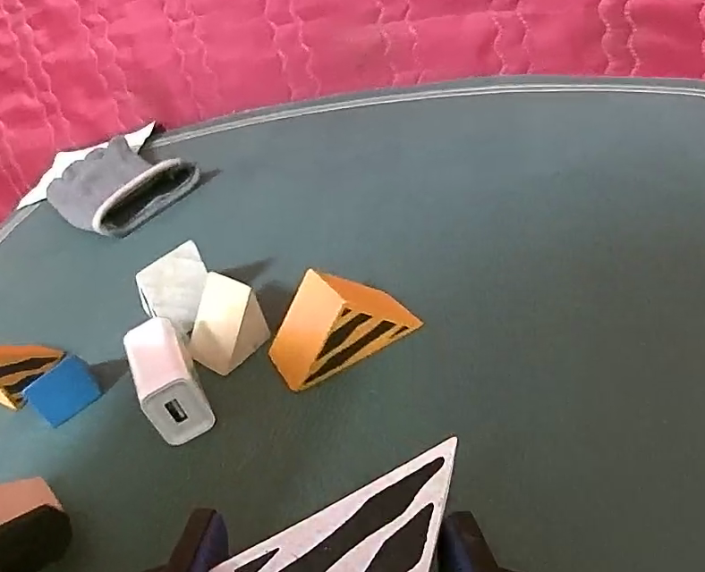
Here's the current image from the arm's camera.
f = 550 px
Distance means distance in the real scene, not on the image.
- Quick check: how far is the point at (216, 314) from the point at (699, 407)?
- Approximately 19.1 centimeters.
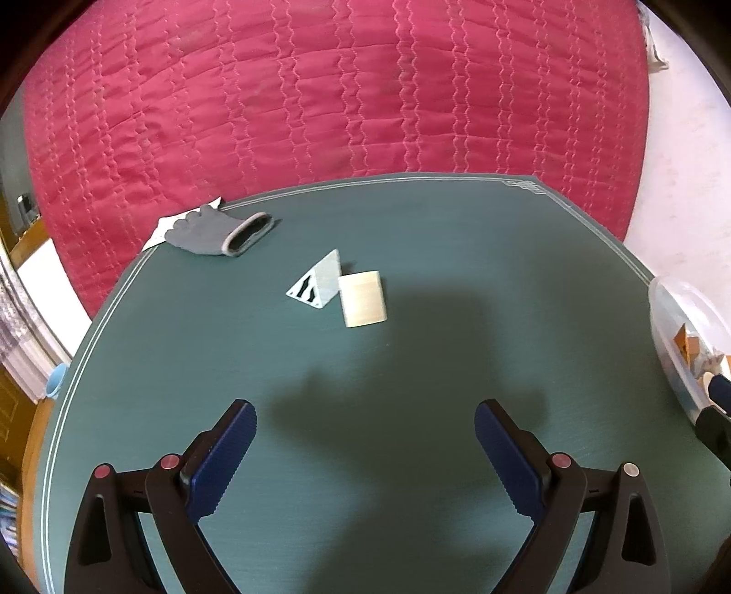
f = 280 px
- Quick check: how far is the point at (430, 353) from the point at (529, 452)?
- Approximately 12.0 centimeters.
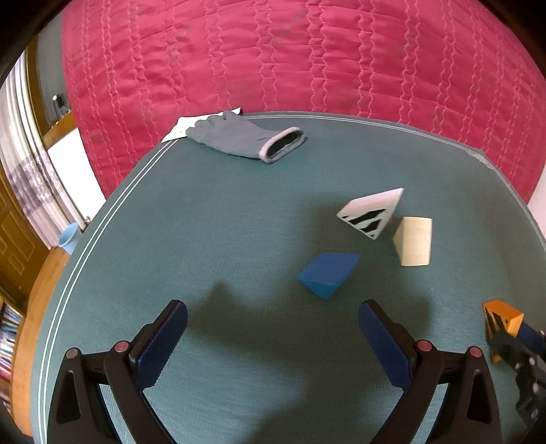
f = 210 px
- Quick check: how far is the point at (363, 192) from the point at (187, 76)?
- Approximately 43.0 centimeters.
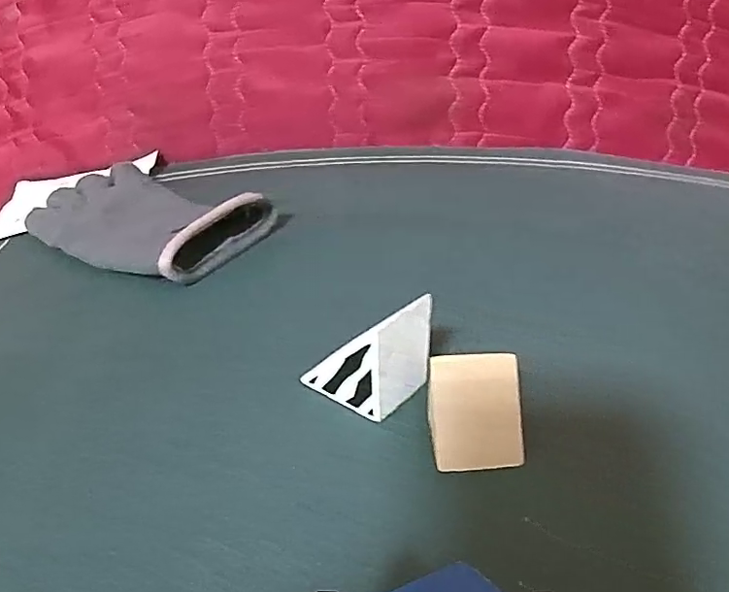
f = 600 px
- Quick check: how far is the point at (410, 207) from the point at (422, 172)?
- Approximately 7.0 centimeters.
